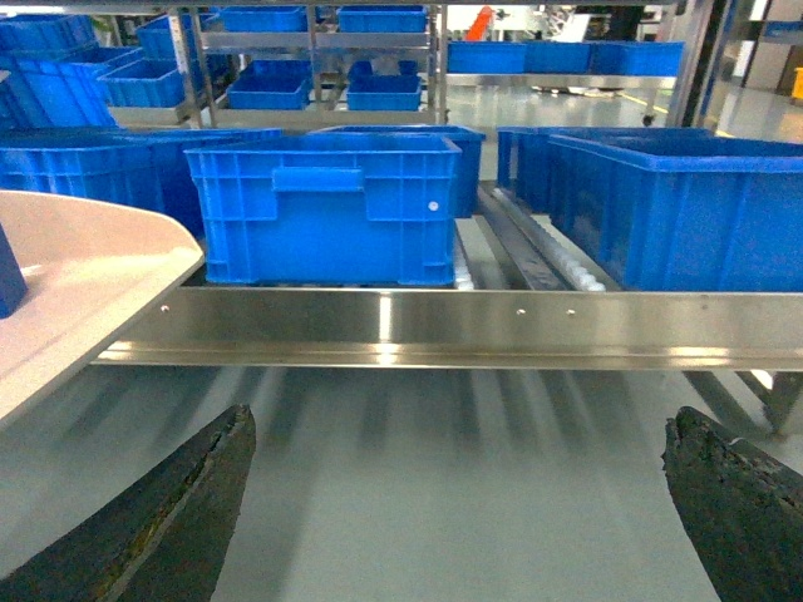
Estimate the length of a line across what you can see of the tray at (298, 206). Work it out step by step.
Actual size ≈ 28.8 cm
Edges: (201, 206), (456, 206)
Size in pixels = 456 − 201 = 255 px
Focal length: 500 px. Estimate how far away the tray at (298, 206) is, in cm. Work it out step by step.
Distance = focal length × actual size / size in pixels = 500 × 28.8 / 255 = 56.5 cm
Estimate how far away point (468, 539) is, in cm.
71.1
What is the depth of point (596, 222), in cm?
77.5
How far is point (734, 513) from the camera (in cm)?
8.0
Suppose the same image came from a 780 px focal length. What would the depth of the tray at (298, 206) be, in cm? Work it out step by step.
Distance = focal length × actual size / size in pixels = 780 × 28.8 / 255 = 88.1 cm
